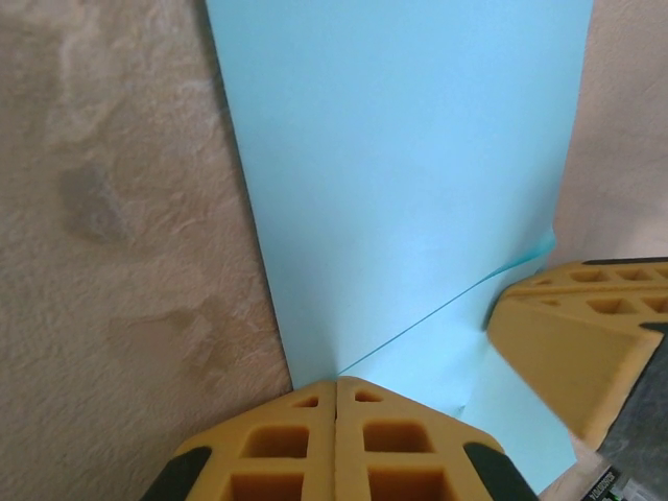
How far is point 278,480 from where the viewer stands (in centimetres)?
5.9

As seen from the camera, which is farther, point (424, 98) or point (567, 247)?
point (567, 247)

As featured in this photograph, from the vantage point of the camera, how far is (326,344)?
0.087 metres

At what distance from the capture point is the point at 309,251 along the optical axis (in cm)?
7.5

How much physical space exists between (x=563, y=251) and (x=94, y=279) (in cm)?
14.4

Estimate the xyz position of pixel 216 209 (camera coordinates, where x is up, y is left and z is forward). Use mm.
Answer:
(6, 17, 61)

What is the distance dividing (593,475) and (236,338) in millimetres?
449

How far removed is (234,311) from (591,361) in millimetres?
89

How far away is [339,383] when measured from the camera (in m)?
0.086

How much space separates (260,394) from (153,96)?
0.187ft

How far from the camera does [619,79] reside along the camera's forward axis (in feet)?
0.399

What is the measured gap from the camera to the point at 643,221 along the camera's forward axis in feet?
0.607

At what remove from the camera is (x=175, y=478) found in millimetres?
56

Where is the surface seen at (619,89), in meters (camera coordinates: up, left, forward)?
(0.049, -0.089, 0.124)

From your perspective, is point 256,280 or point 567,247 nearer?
point 256,280

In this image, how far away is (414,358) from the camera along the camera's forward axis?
0.109 meters
